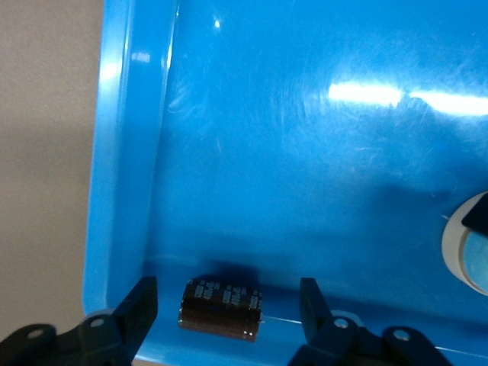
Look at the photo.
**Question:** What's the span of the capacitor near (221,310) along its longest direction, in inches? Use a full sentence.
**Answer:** At full length, the capacitor near (221,310) measures close to 1.8 inches.

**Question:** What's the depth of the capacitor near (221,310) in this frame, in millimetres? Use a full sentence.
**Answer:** Measured from the camera, the capacitor near (221,310) is 166 millimetres away.

